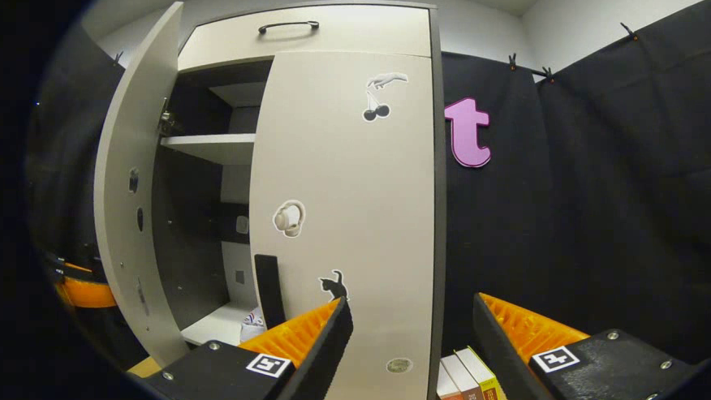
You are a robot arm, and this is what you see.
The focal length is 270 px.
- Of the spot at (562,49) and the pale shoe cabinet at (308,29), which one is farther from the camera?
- The spot at (562,49).
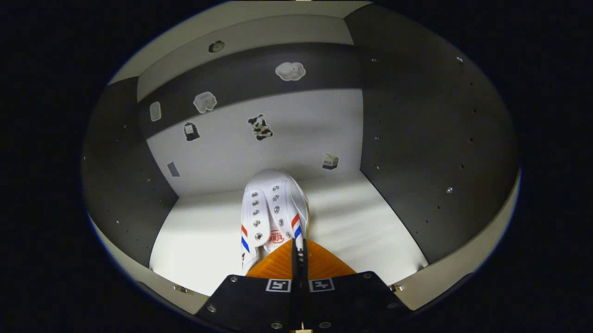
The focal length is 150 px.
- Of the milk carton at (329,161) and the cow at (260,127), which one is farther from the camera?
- The milk carton.
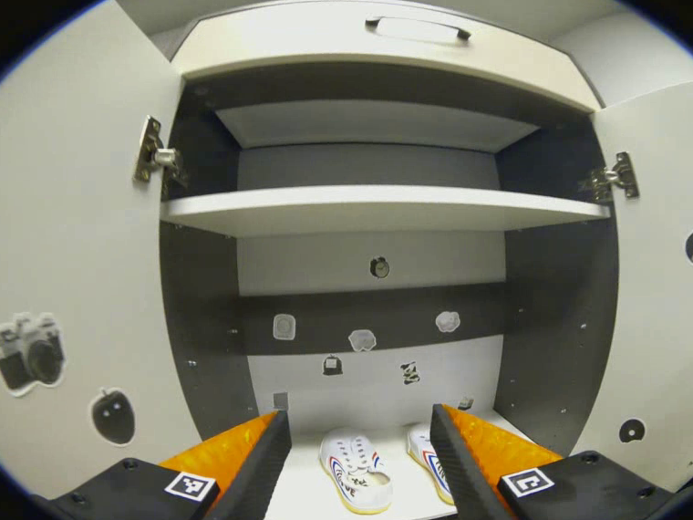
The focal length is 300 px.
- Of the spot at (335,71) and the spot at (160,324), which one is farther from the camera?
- The spot at (335,71).
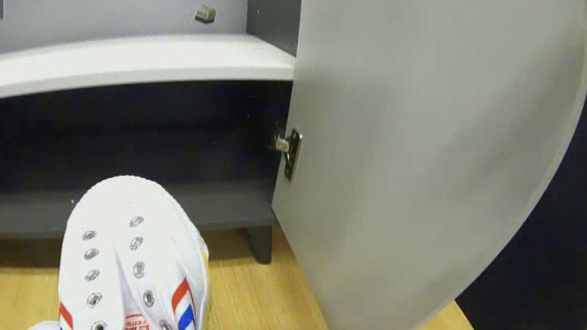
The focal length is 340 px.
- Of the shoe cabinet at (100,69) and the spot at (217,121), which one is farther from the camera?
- The spot at (217,121).
